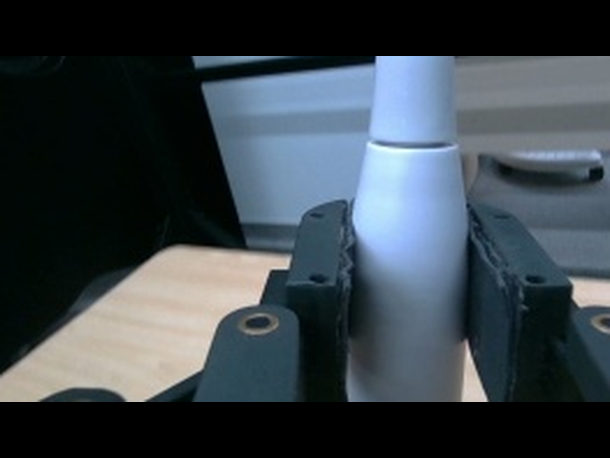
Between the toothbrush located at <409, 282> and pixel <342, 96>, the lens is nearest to the toothbrush located at <409, 282>.
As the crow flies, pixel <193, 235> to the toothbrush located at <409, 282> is 1.6 meters.
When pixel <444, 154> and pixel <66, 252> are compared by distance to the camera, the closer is pixel <444, 154>.
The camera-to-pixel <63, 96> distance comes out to 1.4 meters.
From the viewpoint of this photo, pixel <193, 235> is 1.7 meters away.
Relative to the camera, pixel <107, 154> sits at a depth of 1.5 meters.
